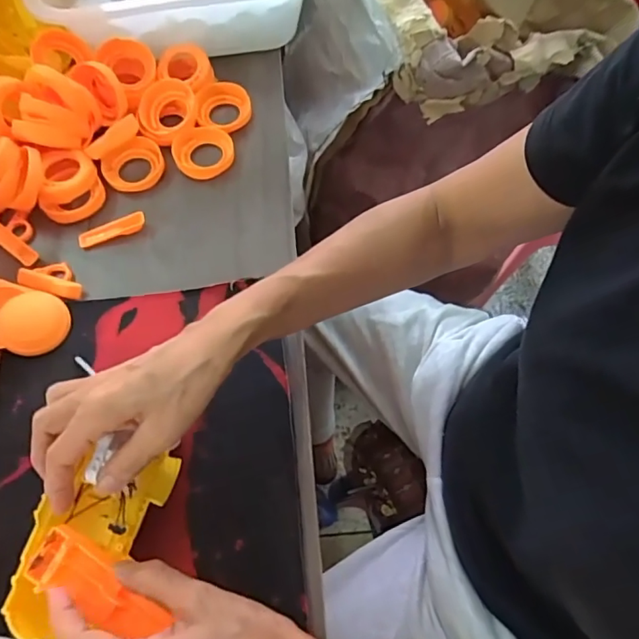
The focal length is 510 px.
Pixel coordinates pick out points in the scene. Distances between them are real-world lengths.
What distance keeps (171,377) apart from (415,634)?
30.4cm

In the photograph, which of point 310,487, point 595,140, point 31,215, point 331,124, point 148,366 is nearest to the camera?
point 595,140

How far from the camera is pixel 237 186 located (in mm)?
485

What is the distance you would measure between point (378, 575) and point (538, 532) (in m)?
0.217

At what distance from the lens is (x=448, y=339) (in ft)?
1.714

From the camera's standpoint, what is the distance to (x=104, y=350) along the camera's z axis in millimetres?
415

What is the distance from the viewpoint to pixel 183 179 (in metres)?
0.496

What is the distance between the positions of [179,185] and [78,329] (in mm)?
170

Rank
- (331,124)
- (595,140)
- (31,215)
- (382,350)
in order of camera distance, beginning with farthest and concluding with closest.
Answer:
(331,124), (382,350), (31,215), (595,140)

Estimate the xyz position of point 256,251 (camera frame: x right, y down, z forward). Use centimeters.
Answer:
(-6.0, -6.4, 47.5)

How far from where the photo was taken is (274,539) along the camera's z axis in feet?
1.162

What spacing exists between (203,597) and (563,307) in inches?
10.32

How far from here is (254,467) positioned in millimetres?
376

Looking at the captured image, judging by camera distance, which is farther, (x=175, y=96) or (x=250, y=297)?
(x=175, y=96)

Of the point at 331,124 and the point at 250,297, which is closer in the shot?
the point at 250,297

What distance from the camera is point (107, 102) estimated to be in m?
0.510

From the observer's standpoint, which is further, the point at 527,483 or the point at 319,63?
the point at 319,63

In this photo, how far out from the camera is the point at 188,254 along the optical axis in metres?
0.469

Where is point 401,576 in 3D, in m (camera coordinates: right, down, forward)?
(0.074, 0.232, 0.456)

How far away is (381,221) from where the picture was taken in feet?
1.215

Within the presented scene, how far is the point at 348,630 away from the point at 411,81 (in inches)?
21.55

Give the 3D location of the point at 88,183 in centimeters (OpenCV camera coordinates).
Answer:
(-21.7, -12.7, 47.4)

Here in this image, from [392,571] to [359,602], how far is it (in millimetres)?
42
